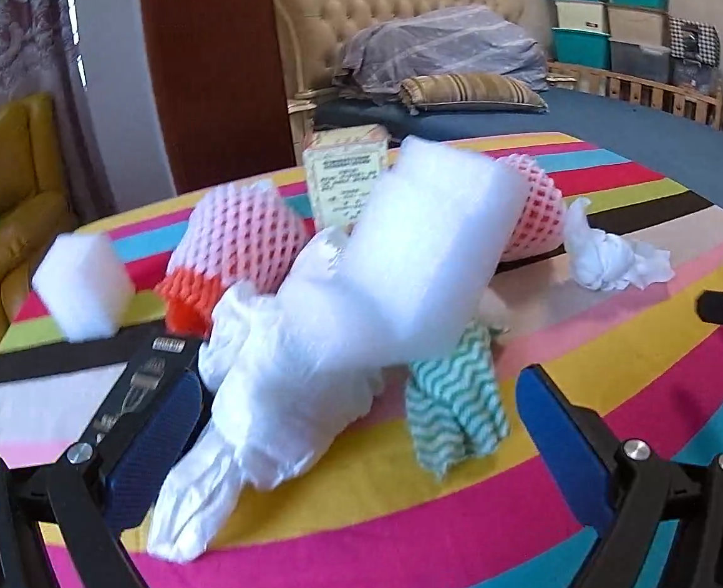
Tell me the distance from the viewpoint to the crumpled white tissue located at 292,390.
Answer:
13.8 cm
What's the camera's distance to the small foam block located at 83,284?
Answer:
21.5 cm
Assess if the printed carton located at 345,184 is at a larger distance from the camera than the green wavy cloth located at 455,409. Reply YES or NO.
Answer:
YES
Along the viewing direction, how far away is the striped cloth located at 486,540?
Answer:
12.4 cm
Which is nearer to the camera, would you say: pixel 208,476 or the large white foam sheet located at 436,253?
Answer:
the large white foam sheet located at 436,253
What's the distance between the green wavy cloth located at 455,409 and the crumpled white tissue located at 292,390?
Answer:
7.1 cm
